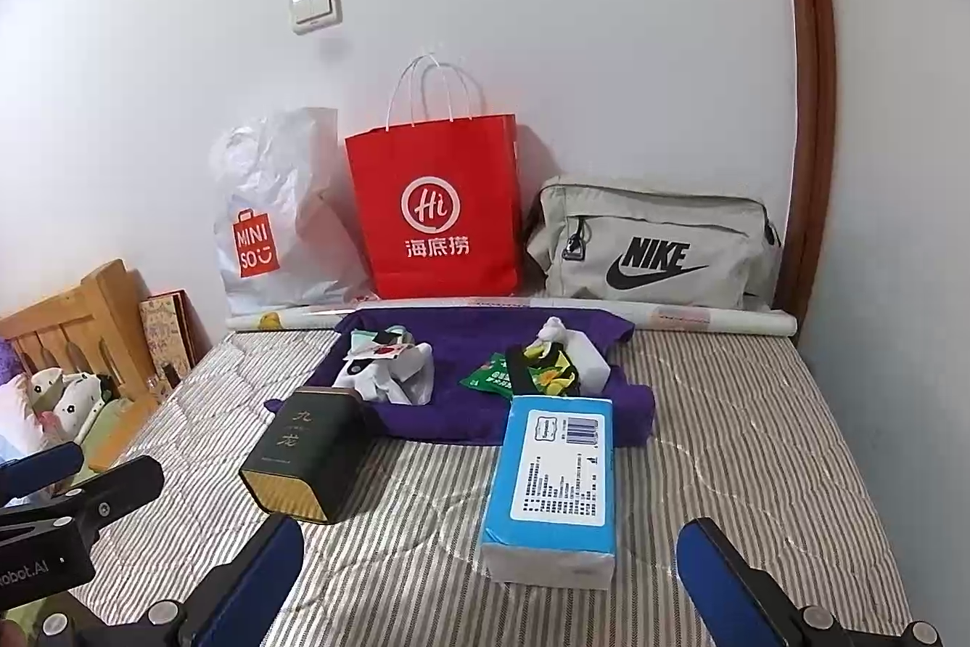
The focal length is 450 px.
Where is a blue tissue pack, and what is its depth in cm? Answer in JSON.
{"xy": [548, 525], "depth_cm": 28.7}
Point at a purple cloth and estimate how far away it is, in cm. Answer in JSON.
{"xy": [463, 338], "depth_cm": 58.4}
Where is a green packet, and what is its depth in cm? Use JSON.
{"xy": [491, 377], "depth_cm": 48.9}
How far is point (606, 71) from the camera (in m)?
0.54
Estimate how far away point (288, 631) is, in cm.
28.6
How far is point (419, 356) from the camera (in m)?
0.50
